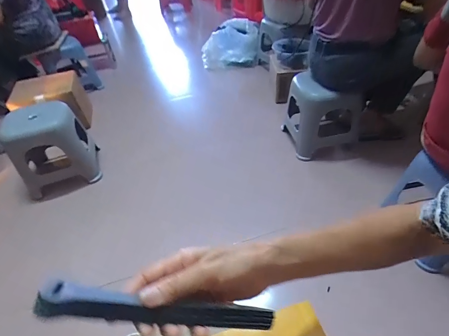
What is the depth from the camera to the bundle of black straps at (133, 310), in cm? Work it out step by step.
Edge pixels: (36, 298), (274, 313)
Real span across the view ≈ 20.9 cm
Span in the image = √((274 − 36)² + (313 − 298)²) = 238 px
Focal length ≈ 290 px
Depth = focal length × real span ÷ span in the image = 290 × 20.9 ÷ 238 = 25.5 cm
